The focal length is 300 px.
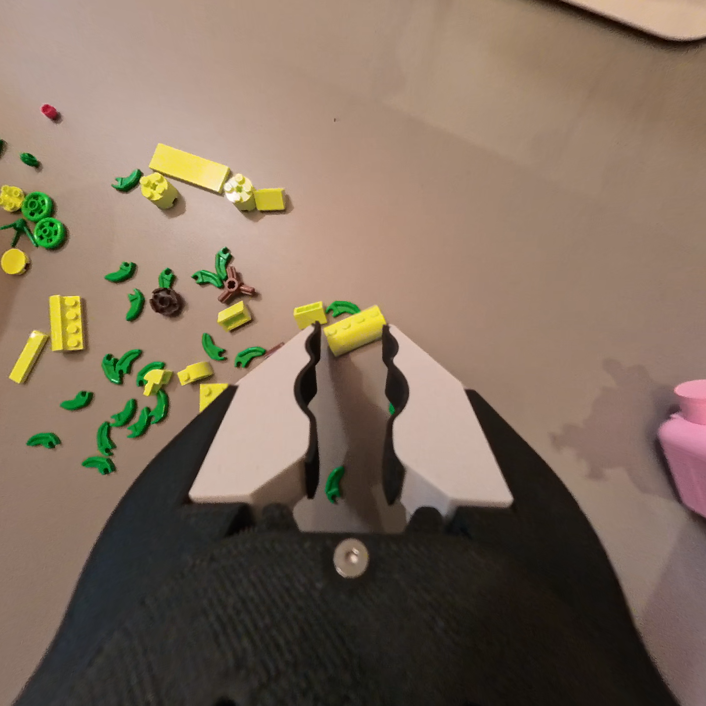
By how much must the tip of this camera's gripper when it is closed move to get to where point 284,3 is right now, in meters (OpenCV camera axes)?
(-0.042, -0.199, 0.028)

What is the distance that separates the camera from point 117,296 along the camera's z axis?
0.178 metres

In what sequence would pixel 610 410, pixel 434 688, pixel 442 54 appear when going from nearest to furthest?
1. pixel 434 688
2. pixel 610 410
3. pixel 442 54

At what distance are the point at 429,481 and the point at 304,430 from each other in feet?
0.109

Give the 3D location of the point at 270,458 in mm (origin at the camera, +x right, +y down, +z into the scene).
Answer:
(-20, 25, 71)

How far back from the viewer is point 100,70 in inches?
7.43

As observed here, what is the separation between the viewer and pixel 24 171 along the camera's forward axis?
0.188 meters

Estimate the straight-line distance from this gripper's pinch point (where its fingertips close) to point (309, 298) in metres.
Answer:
0.033

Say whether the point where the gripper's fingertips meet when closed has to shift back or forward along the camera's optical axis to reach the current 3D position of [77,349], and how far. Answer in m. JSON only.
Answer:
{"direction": "forward", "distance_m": 0.021}

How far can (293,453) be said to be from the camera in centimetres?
7.2

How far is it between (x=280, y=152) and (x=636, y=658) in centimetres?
22.6

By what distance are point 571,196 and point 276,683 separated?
0.709 ft

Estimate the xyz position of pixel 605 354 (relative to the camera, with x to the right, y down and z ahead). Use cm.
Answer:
(12.9, 0.1, 15.2)

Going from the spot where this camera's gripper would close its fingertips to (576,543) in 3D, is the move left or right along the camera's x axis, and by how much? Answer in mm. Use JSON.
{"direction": "right", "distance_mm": 42}

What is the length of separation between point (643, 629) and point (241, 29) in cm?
39.3

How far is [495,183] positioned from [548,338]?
0.089 m

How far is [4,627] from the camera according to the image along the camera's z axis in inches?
6.68

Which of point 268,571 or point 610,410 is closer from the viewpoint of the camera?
point 268,571

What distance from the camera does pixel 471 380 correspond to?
0.515 feet

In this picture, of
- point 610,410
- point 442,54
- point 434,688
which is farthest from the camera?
point 442,54

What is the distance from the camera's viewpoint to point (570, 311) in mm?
155

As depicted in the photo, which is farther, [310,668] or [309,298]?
[309,298]

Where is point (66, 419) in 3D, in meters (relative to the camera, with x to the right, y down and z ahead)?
(-0.169, 0.039, 0.175)

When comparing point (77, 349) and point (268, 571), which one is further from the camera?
point (77, 349)

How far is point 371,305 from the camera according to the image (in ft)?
0.539

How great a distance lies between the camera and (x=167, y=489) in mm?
64

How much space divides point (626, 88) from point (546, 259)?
0.337 ft
